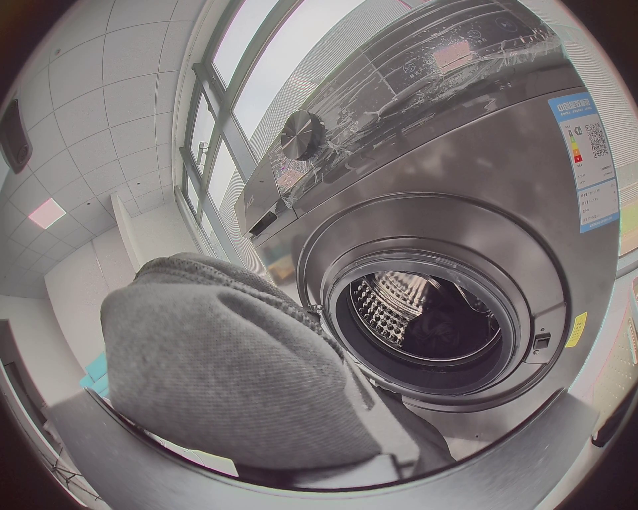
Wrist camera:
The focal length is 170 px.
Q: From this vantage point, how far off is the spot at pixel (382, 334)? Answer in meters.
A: 0.419 m
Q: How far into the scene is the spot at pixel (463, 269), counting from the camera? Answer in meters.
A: 0.144 m
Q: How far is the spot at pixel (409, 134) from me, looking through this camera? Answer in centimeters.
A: 11.6 cm
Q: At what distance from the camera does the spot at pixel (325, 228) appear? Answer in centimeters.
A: 23.5 cm
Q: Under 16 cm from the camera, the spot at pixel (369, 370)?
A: no
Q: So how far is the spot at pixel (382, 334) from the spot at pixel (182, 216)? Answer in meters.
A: 3.746 m
